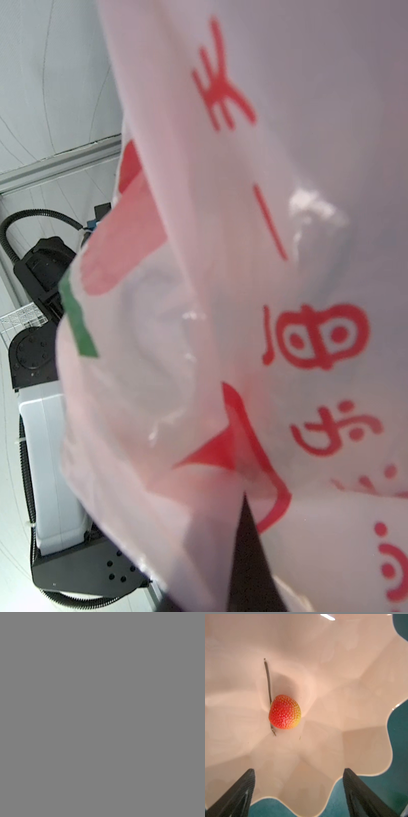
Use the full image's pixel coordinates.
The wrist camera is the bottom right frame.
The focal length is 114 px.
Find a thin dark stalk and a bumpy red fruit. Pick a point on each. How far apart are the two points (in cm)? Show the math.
Thin dark stalk: pixel (268, 684), depth ≈ 14.9 cm
Bumpy red fruit: pixel (284, 711), depth ≈ 13.6 cm
Gap across the image ≈ 4.1 cm
Depth gap = 14.9 - 13.6 = 1.3 cm
Total distance = sqrt(gap across the image^2 + depth gap^2) = sqrt(4.1^2 + 1.3^2) = 4.3 cm
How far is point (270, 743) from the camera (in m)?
0.156
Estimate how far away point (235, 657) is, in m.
0.130
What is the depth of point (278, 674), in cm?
14.8
